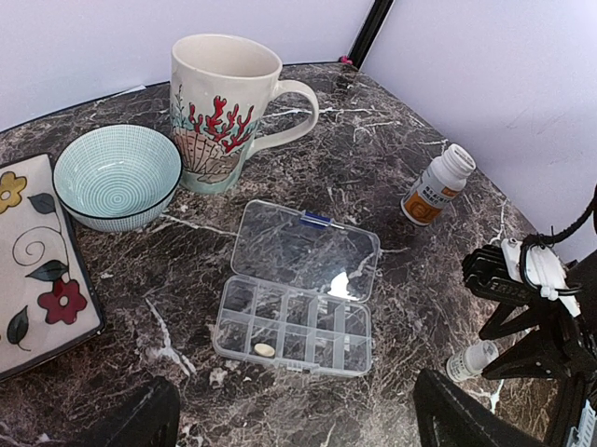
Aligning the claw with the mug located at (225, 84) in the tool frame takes 2.0 inches left and 3.7 inches up.
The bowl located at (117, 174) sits 10.5 inches from the camera.
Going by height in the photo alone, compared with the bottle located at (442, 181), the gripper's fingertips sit lower.
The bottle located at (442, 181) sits 13.2 inches from the camera.
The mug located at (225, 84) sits 8.3 inches from the camera.
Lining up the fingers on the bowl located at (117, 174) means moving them 6.5 inches left and 0.9 inches up.
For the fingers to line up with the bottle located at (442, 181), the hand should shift 6.7 inches right.
